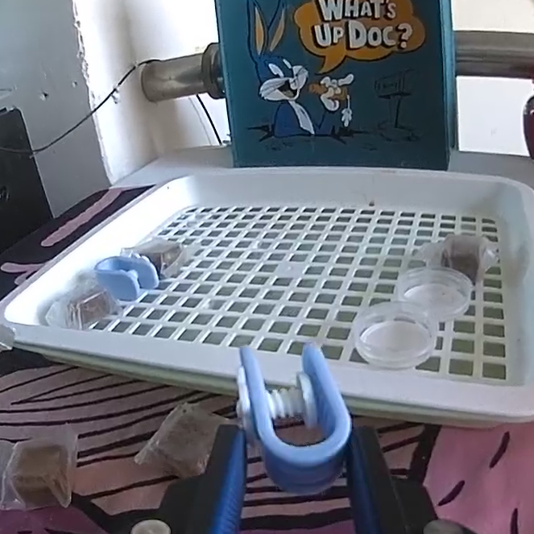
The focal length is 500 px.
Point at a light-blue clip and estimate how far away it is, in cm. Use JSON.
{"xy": [300, 469], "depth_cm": 11.0}
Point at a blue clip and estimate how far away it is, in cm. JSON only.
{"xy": [126, 273], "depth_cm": 29.4}
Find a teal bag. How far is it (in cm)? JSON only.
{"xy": [336, 40], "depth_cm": 47.7}
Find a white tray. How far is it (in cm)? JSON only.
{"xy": [291, 248], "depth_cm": 34.0}
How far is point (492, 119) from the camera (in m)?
1.46
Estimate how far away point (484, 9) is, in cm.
127.6
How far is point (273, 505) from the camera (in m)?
0.18
